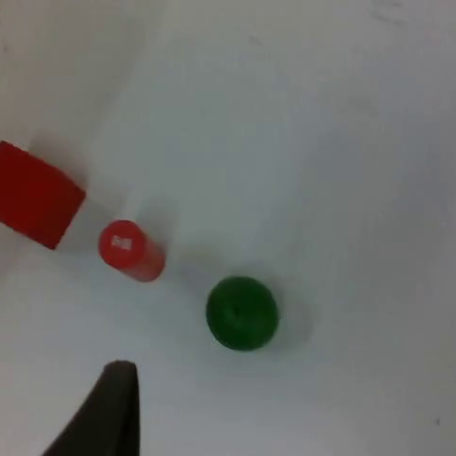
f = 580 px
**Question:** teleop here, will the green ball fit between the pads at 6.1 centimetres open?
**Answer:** Yes.

